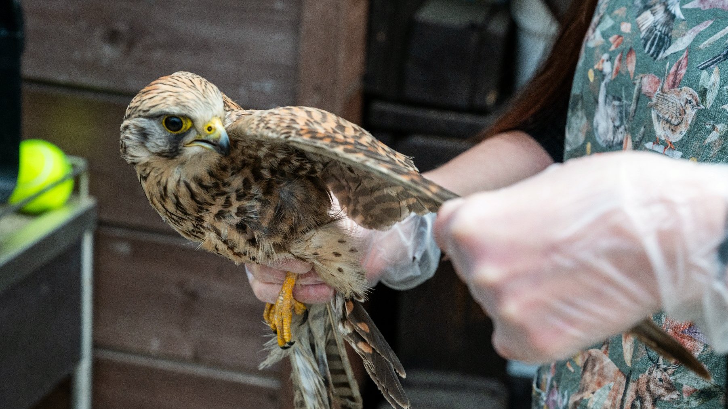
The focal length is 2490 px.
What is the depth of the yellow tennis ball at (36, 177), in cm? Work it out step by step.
Opposite edges: (38, 139), (38, 214)
Real size ≈ 5.2 cm
Apparent size = 214 - 139 = 75 px
Depth = focal length * real size / apparent size = 2490 * 5.2 / 75 = 172.6 cm
